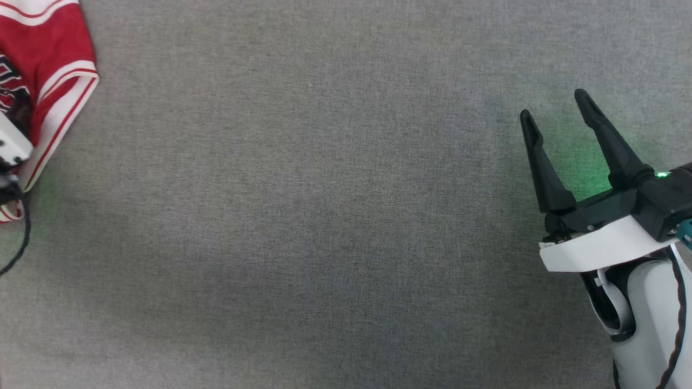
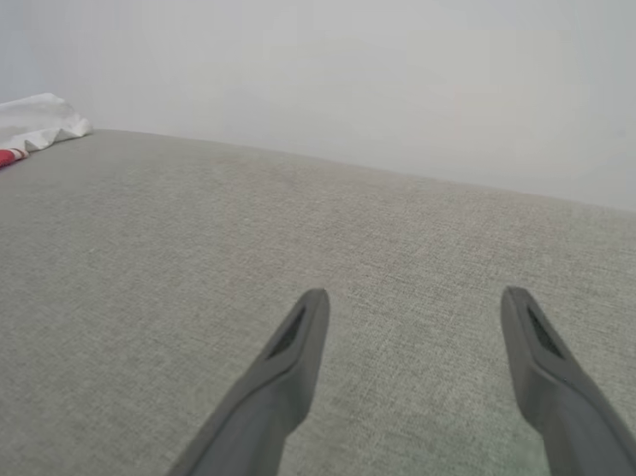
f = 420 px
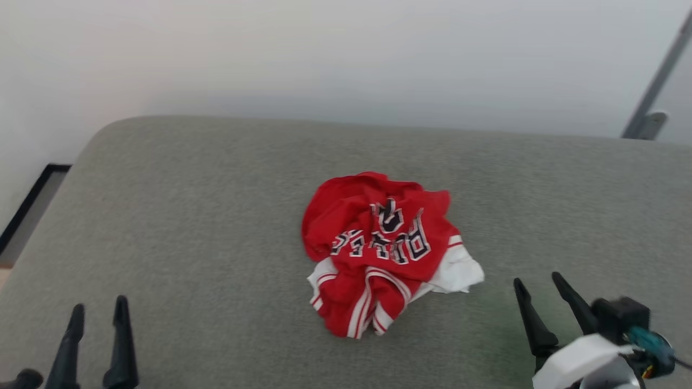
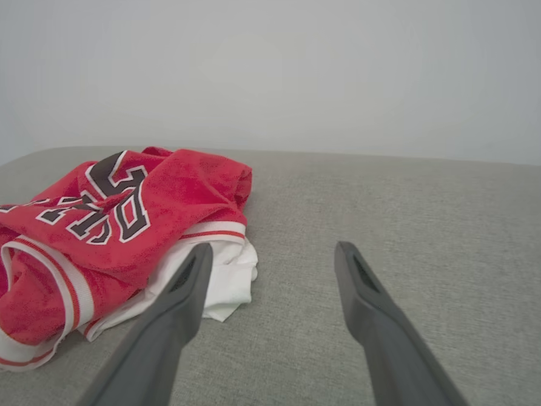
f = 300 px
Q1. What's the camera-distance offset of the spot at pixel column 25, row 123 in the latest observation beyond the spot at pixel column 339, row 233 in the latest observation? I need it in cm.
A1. 51.1 cm.

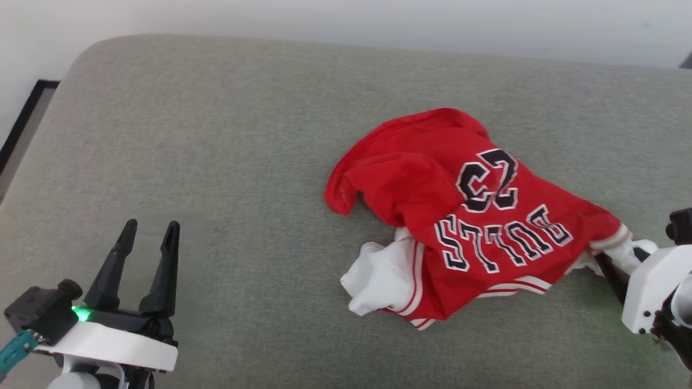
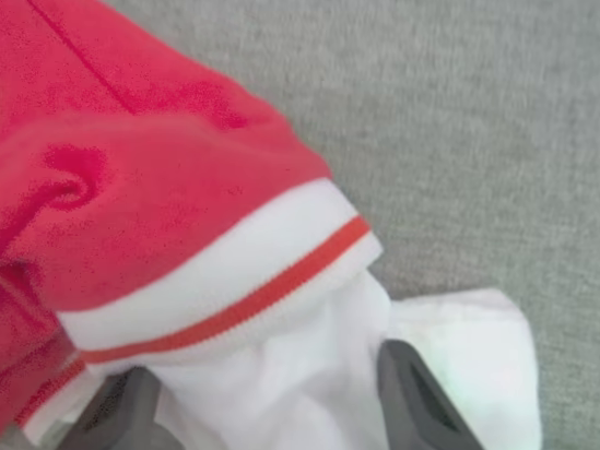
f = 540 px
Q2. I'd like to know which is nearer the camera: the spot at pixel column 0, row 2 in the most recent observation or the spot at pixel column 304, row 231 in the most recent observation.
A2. The spot at pixel column 304, row 231 in the most recent observation.

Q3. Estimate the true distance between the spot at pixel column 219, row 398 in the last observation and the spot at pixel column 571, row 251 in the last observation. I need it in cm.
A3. 9.3 cm.

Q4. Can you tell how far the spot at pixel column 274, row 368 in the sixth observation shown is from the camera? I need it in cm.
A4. 9.2 cm.

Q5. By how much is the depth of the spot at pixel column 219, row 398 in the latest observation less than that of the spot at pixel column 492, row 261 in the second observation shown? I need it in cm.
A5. 12.0 cm.

